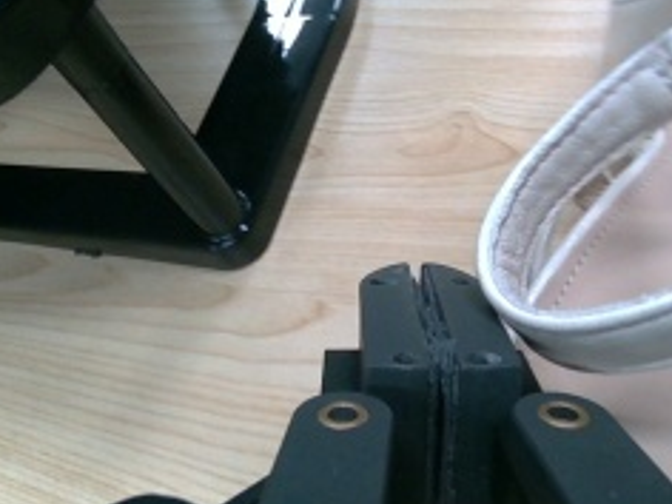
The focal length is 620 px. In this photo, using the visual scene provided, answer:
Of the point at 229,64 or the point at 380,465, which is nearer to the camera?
the point at 380,465

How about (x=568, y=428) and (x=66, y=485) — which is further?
(x=66, y=485)

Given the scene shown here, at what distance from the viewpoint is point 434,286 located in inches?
4.22

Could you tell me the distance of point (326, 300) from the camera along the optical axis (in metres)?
0.189

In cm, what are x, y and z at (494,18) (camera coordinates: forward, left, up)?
(22.6, -5.8, 8.5)

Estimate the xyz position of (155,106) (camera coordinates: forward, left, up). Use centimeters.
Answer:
(16.0, 4.5, 3.6)

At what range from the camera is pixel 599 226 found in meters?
0.165

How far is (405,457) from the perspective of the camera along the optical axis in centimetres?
7.9

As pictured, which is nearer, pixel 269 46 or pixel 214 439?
pixel 214 439

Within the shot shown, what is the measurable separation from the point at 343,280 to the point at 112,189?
9.6 centimetres

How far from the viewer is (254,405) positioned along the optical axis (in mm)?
178

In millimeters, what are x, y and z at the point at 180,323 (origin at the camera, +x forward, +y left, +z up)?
(202, 50, -23)

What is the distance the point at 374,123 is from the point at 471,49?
1.74 inches

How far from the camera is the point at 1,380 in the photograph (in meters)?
0.215

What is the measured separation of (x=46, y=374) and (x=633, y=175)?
0.194 meters

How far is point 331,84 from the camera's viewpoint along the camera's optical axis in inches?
9.28

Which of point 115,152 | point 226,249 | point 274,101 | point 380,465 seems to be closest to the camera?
point 380,465

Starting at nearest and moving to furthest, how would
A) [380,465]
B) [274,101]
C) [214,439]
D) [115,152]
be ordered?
1. [380,465]
2. [214,439]
3. [274,101]
4. [115,152]

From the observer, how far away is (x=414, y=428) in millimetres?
78

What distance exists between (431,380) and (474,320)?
1.5 centimetres

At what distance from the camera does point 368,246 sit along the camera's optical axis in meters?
0.193

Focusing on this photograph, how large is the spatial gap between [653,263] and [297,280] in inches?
4.03

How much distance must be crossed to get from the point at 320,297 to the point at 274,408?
3.6 centimetres
